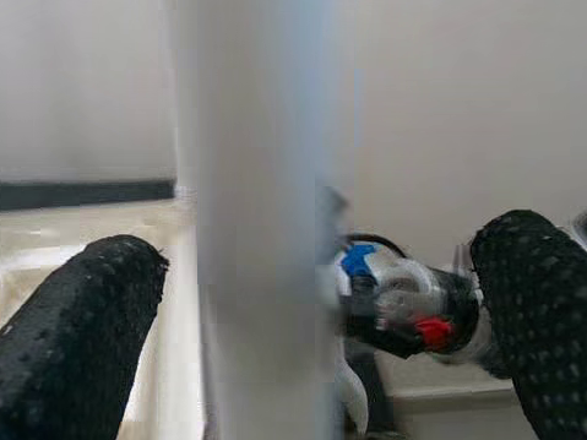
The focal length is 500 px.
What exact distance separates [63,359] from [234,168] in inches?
1.76

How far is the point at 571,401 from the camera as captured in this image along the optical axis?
0.227ft

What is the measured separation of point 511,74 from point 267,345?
32.52 inches

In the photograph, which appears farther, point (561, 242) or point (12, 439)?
point (561, 242)

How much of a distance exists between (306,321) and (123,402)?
1.63 inches

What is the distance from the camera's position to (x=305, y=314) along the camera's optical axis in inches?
4.13

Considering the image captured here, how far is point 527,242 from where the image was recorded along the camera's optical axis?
8.7 cm

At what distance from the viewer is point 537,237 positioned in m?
0.09

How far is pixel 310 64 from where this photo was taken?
0.292 ft

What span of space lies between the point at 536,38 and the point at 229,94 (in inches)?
33.62

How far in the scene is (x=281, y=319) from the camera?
10.4 centimetres

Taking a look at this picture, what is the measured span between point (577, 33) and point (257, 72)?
89.1 centimetres

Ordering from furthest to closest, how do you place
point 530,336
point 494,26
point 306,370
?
1. point 494,26
2. point 306,370
3. point 530,336

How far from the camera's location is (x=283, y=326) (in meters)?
0.10

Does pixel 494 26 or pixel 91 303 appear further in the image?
pixel 494 26

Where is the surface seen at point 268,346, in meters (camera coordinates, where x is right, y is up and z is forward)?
(-0.005, -0.027, 0.107)

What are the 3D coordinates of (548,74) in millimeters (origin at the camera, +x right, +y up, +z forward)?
(416, 239, 814)

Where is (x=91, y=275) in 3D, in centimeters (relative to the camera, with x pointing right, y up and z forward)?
(-3.1, -0.9, 7.6)

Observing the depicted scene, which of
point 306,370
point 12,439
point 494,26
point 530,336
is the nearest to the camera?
point 12,439

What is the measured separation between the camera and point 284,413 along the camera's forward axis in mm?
116

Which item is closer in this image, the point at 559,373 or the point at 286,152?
the point at 559,373

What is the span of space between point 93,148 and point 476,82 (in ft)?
2.12

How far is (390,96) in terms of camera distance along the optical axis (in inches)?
31.79
